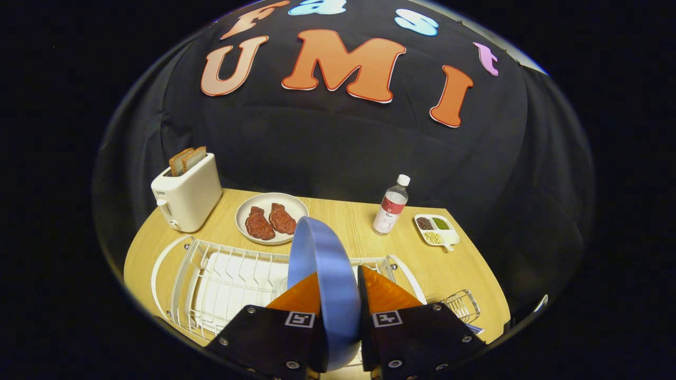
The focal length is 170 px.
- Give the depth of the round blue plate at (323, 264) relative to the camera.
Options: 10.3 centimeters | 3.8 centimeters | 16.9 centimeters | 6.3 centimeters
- 10.3 centimeters
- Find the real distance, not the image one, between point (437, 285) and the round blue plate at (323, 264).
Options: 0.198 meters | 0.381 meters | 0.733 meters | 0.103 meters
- 0.381 meters
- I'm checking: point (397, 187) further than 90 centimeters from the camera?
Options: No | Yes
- No
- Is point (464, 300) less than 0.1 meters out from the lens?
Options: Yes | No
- No
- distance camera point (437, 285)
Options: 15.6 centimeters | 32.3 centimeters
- 32.3 centimeters
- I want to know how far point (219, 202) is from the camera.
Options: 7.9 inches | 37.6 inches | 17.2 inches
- 17.2 inches
